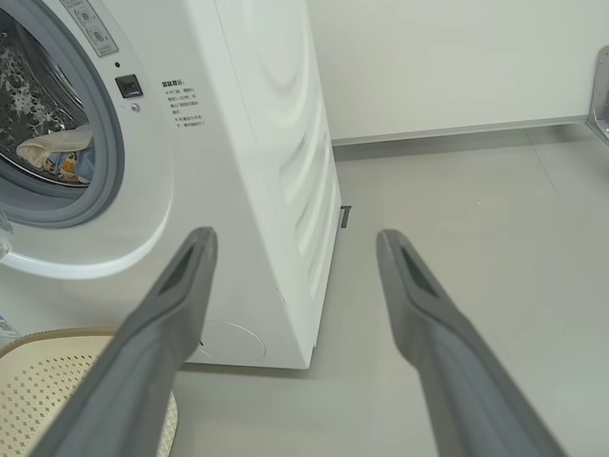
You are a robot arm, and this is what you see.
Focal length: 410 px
Answer this for the image: the spot at pixel 316,91 closer to the camera than the spot at pixel 594,340?
No
Estimate how far from the lens the floor at 581,279 is. Give it in centimeters. Round it.
66 cm
Which sits closer to the camera, the basket at 30,403 or the spot at pixel 86,45, in this frame?
The spot at pixel 86,45
